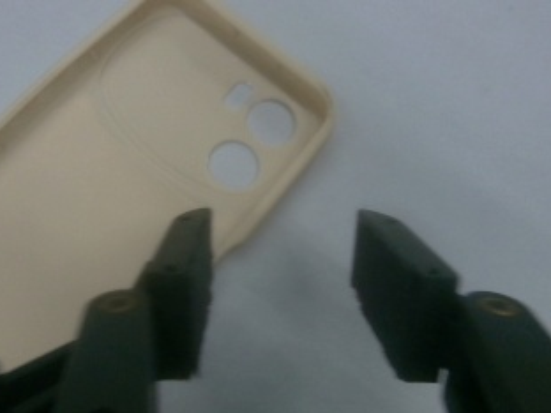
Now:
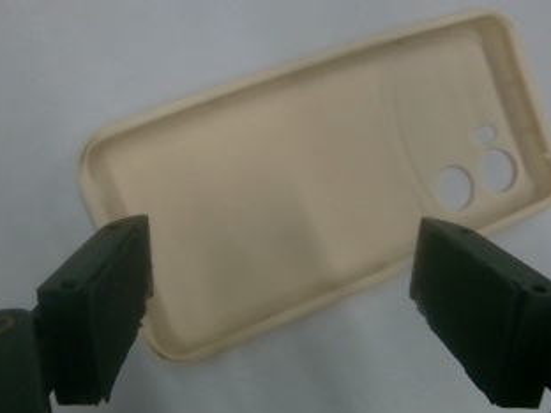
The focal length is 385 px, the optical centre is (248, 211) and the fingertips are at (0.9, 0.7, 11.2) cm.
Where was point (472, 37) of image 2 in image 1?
[172, 14]
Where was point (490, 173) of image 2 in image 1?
[266, 129]
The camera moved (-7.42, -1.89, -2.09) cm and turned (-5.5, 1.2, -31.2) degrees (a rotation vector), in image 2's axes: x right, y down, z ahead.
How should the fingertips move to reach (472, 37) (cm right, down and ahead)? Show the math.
Same point in image 1: (172, 14)
Lens distortion: small
With the camera's turn undone = (172, 14) rotated by (5.5, -1.2, 31.2) degrees = (290, -48)
Parallax in x = 290 - 472 = -182 px
Pixels from centre = 290 - 248 = 42 px
Depth = (focal length * move right - pixels from centre * move ahead) / parallax = (385 * (-7.42) - 42 * (-2.09)) / (-182) = (-2856.7 - (-87.78)) / (-182) = -2768.92 / (-182) = 15.2 cm
Right of the camera = (x - centre x) * depth / focal length = (472 - 248) * 15.2 / 385 = 8.8 cm
Down from the camera = (y - centre y) * depth / focal length = (37 - 211) * 15.2 / 385 = -6.9 cm
Offset = (right, down, depth) - fingertips = (8.8, -6.9, 15.2) - (0.9, 0.7, 11.2) = (7.9, -7.6, 4.0) cm
Between the fingers? no
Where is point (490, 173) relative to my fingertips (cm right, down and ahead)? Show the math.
Same point in image 1: (266, 129)
Lens distortion: small
With the camera's turn undone = (266, 129) rotated by (5.5, -1.2, 31.2) degrees = (309, 111)
Parallax in x = 309 - 490 = -181 px
Pixels from centre = 309 - 248 = 61 px
Depth = (focal length * move right - pixels from centre * move ahead) / parallax = (385 * (-7.42) - 61 * (-2.09)) / (-181) = (-2856.7 - (-127.49)) / (-181) = -2729.21 / (-181) = 15.1 cm
Right of the camera = (x - centre x) * depth / focal length = (490 - 248) * 15.1 / 385 = 9.5 cm
Down from the camera = (y - centre y) * depth / focal length = (173 - 211) * 15.1 / 385 = -1.5 cm
Offset = (right, down, depth) - fingertips = (9.5, -1.5, 15.1) - (0.9, 0.7, 11.2) = (8.6, -2.2, 3.9) cm
Between the fingers? no
